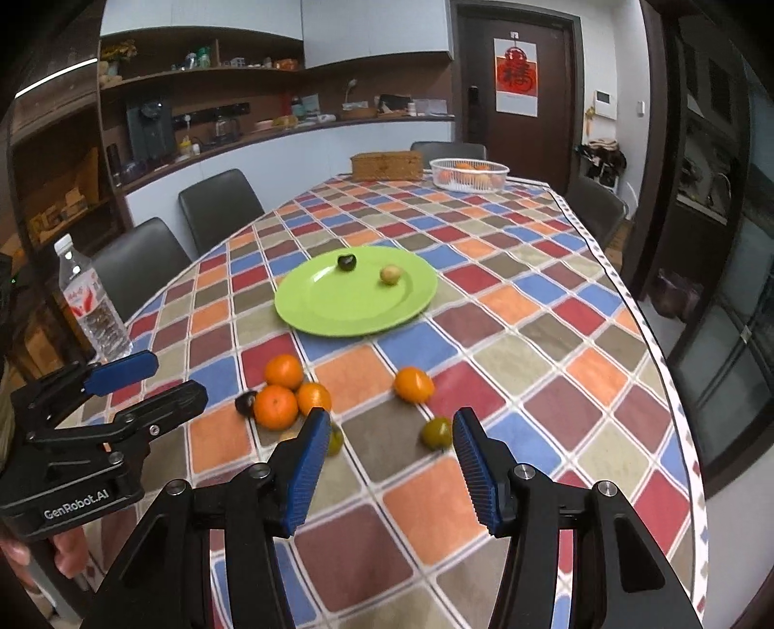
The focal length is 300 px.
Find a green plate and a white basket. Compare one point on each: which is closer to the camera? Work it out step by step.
Green plate: at (323, 300), depth ≈ 39.3 cm
White basket: at (450, 177), depth ≈ 82.5 cm
Compare the depths: 39.3 < 82.5
Answer: green plate
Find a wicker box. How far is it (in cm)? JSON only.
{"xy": [393, 164], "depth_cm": 92.4}
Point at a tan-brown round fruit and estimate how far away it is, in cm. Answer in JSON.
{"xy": [391, 274], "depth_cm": 39.6}
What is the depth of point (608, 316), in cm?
34.4
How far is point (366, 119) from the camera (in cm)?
168.1
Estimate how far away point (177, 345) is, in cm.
34.9
